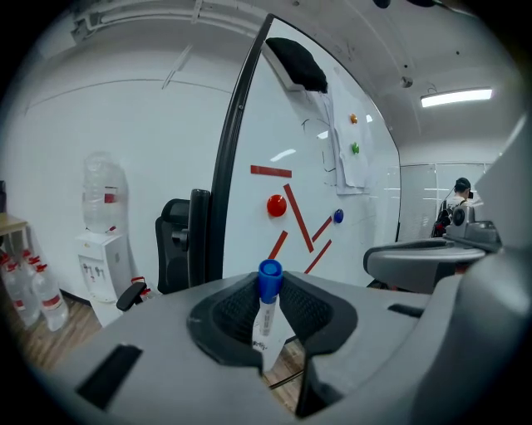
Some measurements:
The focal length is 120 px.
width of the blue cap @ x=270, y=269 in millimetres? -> Approximately 20 millimetres.
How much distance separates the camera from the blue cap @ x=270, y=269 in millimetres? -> 103 millimetres or so.
